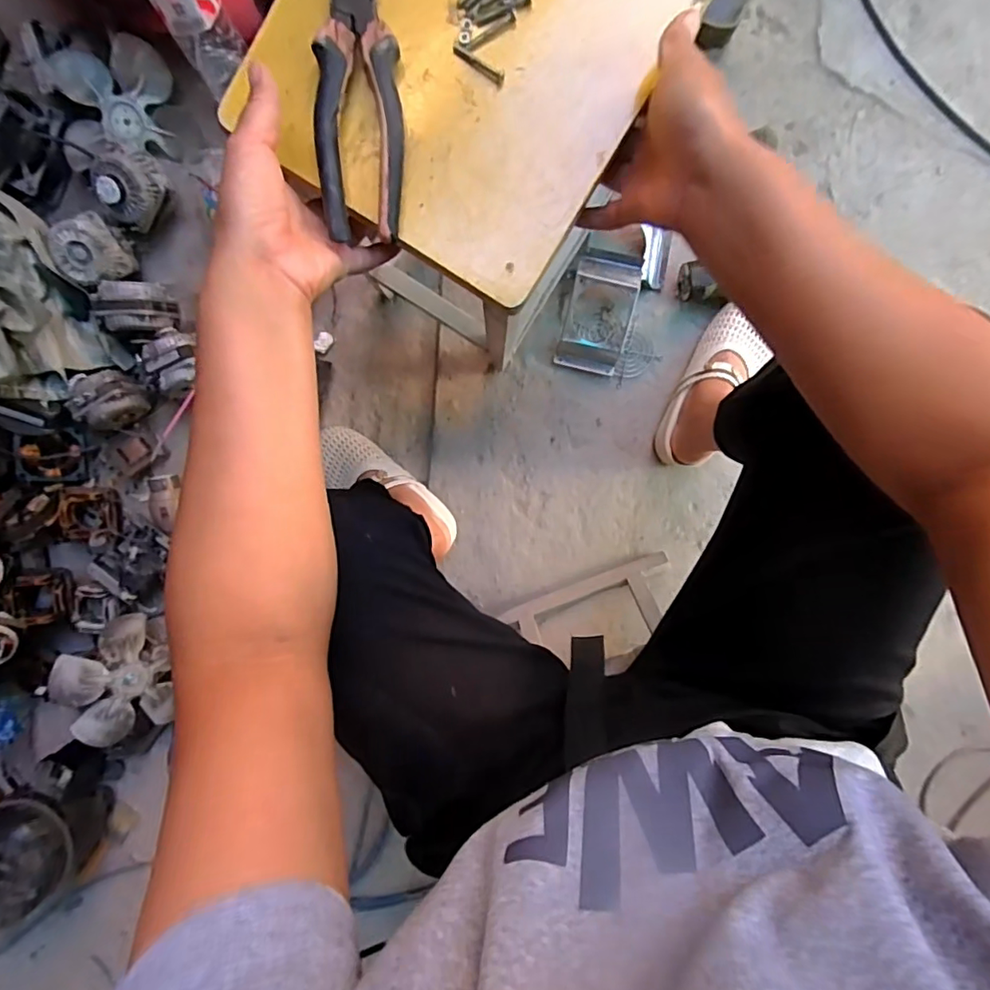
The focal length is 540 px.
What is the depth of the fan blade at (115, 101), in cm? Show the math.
Opposite edges: (64, 49), (175, 157)
Physical span ≈ 20.8 cm
Span in the image = sqrt((175 - 64)^2 + (157 - 49)^2) = 155 px
Distance = focal length * physical span / span in the image = 540 * 20.8 / 155 = 72.5 cm
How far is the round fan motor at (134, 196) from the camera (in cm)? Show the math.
Opposite edges: (140, 151), (140, 234)
Physical span ≈ 11.1 cm
Span in the image = 234 - 151 = 83 px
Distance = focal length * physical span / span in the image = 540 * 11.1 / 83 = 72.2 cm
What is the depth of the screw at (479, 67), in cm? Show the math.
Opposite edges: (453, 44), (503, 82)
Physical span ≈ 4.0 cm
Span in the image = sqrt((503 - 453)^2 + (82 - 44)^2) = 63 px
Distance = focal length * physical span / span in the image = 540 * 4.0 / 63 = 34.3 cm
